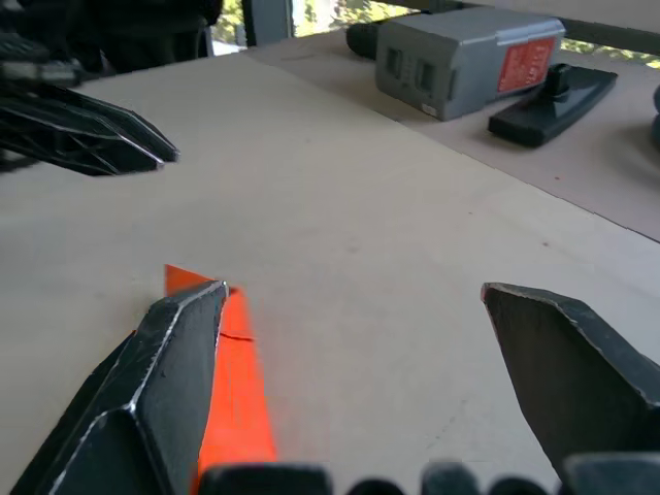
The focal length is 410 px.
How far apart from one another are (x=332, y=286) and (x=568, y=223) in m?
0.170

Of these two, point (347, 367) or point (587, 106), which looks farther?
point (587, 106)

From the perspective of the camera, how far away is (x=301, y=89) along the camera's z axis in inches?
18.83

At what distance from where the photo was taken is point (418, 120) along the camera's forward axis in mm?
406

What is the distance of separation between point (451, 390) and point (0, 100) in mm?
226

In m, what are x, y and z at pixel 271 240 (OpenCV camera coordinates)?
(-0.038, -0.003, 0.265)

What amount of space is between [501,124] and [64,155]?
1.138 ft

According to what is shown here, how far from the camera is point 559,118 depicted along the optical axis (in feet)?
1.209

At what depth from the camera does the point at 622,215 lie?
0.909ft

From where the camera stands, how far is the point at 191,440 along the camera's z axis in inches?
2.91

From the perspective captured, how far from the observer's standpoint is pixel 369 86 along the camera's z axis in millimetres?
483

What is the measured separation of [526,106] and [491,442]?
0.337 m

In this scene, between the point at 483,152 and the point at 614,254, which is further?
the point at 483,152

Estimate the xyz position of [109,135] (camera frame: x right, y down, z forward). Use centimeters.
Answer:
(-9.2, -4.6, 16.7)

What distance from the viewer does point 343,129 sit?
0.392m

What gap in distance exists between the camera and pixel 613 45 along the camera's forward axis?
61.0cm

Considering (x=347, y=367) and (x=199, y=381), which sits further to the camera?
(x=347, y=367)

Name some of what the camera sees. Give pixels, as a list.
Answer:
- paper (233, 382)
